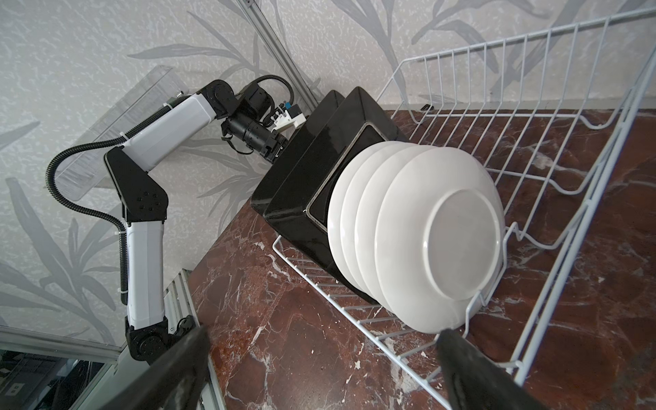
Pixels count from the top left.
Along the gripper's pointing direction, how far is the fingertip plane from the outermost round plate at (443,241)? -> 136 mm more.
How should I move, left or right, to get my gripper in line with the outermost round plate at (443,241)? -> Looks like right.
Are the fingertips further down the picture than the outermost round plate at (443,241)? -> Yes.
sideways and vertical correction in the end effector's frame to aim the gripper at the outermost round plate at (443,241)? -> Go 132 mm right and 51 mm down.
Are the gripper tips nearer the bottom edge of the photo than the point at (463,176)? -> Yes.
